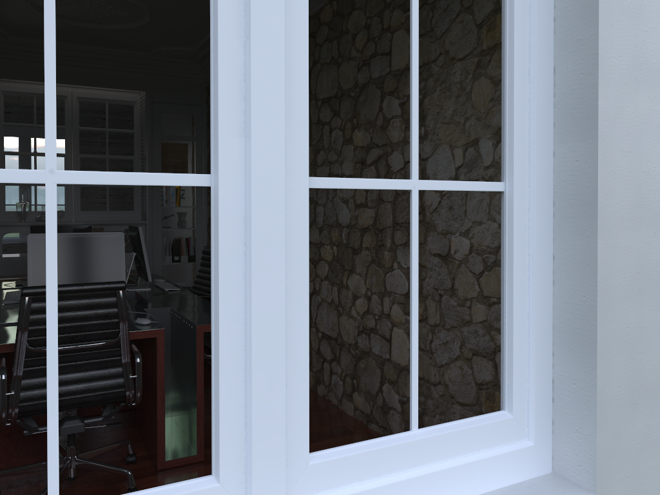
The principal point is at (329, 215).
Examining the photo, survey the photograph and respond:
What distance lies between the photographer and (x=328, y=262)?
4.01 metres

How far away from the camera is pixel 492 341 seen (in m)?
2.58

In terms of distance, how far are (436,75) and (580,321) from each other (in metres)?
1.83

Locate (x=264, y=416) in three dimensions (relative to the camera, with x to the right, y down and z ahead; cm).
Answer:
(-12, 38, 108)

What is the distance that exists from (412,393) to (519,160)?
2.01ft

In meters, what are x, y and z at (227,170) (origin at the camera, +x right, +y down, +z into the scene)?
(-0.19, -0.08, 1.06)

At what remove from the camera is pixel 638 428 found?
5.95 ft

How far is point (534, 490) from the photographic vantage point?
1.35 meters

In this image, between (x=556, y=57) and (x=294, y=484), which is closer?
(x=294, y=484)

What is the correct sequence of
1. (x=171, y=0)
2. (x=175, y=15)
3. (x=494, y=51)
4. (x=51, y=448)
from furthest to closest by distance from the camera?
(x=175, y=15) → (x=171, y=0) → (x=494, y=51) → (x=51, y=448)

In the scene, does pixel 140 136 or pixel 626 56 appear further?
pixel 140 136

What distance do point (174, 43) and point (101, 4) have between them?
1.15 meters

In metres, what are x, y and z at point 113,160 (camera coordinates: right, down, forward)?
(-2.50, -0.63, 6.58)

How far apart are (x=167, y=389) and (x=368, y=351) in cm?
128

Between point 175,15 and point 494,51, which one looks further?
point 175,15

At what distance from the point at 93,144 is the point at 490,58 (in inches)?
204

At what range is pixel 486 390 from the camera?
2604mm

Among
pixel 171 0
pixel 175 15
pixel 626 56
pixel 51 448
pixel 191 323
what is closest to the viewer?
pixel 51 448

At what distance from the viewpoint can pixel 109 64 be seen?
242 inches

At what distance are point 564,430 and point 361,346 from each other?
2.25m

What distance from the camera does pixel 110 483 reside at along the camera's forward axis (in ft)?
9.19

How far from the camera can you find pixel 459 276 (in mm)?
2766

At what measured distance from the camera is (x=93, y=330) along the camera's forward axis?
8.43ft
